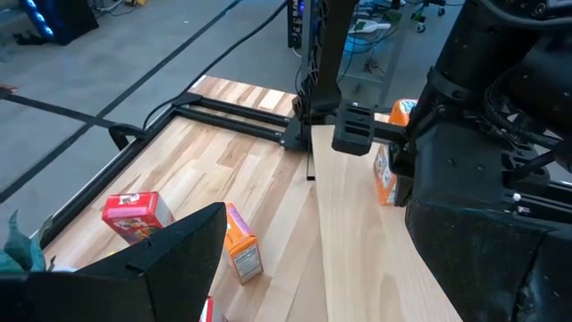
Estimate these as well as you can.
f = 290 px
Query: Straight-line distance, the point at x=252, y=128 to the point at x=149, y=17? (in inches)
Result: 124.1 in
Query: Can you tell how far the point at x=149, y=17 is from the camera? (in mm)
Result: 3088 mm
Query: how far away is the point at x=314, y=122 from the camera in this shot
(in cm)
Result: 57.3 cm
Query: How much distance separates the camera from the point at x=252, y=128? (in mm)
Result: 693 mm
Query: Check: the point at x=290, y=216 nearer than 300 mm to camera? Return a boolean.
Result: false
